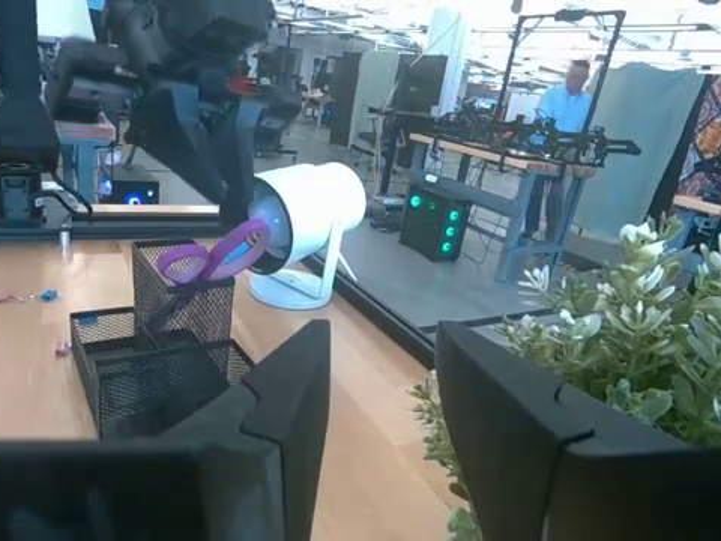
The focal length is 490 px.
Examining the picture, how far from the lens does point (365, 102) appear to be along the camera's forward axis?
13.881ft

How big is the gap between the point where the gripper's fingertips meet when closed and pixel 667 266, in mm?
116

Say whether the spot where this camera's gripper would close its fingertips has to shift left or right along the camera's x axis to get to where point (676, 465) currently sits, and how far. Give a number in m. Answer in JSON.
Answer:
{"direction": "right", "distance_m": 0.022}

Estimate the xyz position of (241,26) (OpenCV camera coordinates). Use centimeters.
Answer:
(-8.0, -16.2, 31.8)

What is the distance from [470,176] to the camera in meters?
3.889

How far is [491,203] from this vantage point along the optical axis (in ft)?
11.561

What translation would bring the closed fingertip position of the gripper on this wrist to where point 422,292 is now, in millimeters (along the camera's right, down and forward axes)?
(392, 122, 3057)

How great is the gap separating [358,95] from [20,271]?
401.6cm

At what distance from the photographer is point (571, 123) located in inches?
131.70

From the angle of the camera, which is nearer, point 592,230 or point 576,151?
point 576,151

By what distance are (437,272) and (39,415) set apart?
10.979ft

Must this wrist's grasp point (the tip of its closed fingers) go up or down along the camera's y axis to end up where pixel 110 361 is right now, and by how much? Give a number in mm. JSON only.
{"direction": "down", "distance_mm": 45}

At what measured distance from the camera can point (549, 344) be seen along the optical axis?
0.168 m

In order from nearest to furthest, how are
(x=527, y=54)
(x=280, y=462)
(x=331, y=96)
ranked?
(x=280, y=462) → (x=527, y=54) → (x=331, y=96)

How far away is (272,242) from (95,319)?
0.194 m

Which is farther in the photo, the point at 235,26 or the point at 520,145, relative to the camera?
the point at 520,145

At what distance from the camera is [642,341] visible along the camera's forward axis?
156 millimetres

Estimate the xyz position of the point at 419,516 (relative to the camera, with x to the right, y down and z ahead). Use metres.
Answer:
(0.038, 0.160, 0.317)

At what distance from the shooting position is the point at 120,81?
0.300 meters

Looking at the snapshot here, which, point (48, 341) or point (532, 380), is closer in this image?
point (532, 380)

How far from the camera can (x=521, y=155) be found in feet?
9.897

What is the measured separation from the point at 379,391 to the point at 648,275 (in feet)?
1.030

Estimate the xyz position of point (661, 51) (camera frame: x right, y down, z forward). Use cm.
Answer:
(210.6, -153.2, 347.1)

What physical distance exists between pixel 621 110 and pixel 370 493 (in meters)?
4.031

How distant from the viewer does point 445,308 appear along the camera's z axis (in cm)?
298.0

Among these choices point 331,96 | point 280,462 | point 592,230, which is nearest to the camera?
point 280,462

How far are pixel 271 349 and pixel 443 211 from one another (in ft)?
10.996
